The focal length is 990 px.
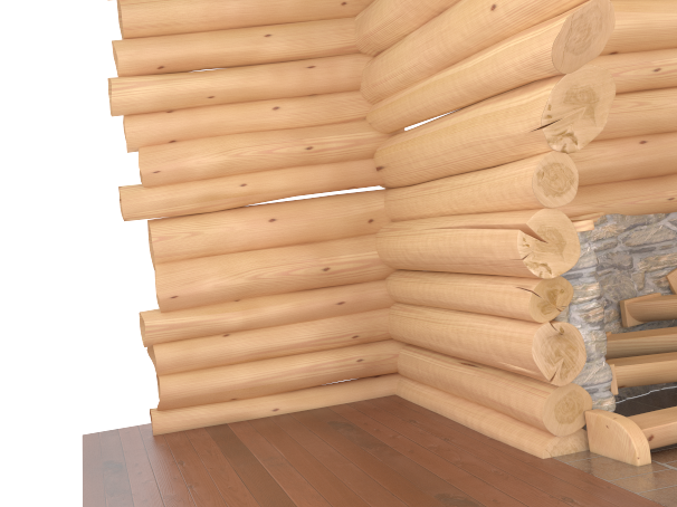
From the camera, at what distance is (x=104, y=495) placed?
7.04 m

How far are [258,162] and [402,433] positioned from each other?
292 cm

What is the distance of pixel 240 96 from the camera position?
29.9 ft

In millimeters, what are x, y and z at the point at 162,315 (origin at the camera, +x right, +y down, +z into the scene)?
(-1615, 570, 9011)

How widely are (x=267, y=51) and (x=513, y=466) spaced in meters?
4.55

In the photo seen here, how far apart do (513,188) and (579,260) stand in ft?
2.12

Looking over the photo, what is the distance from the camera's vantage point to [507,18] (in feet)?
20.8

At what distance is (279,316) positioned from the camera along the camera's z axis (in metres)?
9.26

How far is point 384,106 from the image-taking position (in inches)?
353

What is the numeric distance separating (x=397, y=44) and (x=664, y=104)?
2213 millimetres

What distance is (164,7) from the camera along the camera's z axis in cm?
889

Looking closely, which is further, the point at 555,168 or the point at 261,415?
the point at 261,415

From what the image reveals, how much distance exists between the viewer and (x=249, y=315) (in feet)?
30.1

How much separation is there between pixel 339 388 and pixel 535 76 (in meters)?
4.21

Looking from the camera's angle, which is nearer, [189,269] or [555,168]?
[555,168]

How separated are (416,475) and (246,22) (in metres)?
4.65

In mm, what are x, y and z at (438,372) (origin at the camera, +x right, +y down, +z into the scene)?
(841, 1007, 8477)

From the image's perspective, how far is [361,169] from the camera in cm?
951

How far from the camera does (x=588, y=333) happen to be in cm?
673

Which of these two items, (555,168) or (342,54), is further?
(342,54)

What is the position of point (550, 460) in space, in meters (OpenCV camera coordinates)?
(1.37, 1.34, 6.55)

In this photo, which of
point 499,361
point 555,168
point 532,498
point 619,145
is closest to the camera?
point 532,498

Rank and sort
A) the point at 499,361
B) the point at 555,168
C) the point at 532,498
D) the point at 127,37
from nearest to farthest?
the point at 532,498, the point at 555,168, the point at 499,361, the point at 127,37
